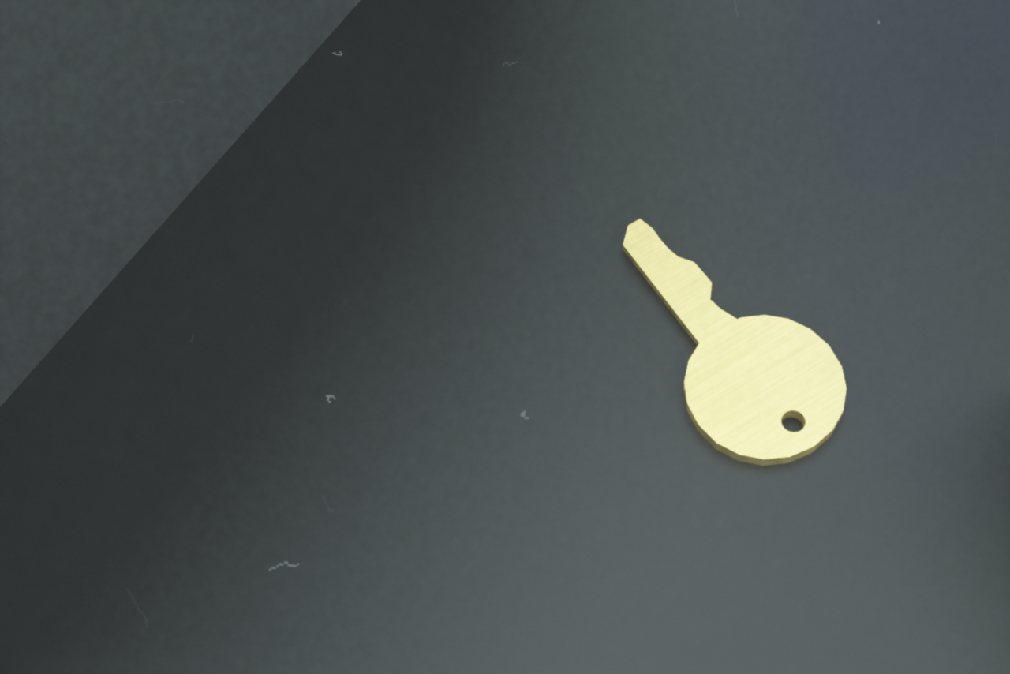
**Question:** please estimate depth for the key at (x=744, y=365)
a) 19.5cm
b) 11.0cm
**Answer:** a

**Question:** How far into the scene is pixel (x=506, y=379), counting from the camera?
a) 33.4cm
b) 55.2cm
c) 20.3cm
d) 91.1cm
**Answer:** c

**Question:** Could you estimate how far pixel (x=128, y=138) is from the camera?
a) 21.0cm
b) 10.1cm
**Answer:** a

